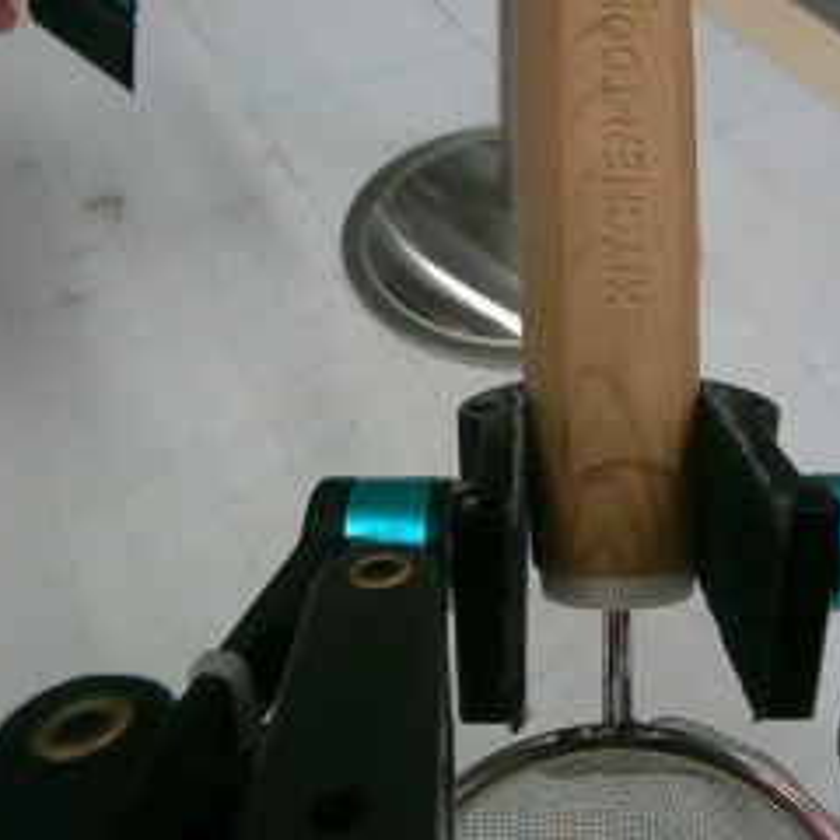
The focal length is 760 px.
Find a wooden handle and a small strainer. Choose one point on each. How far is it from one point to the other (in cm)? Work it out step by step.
Wooden handle: pixel (607, 120), depth ≈ 9.8 cm
Small strainer: pixel (621, 778), depth ≈ 8.6 cm
Offset across the image ≈ 7.9 cm
Depth offset = 9.8 - 8.6 = 1.2 cm
Distance = √(offset across the image² + depth offset²) = √(7.9² + 1.2²) = 8.0 cm
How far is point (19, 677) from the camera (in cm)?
20.9
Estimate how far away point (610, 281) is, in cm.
9.7
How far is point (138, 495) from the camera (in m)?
0.24
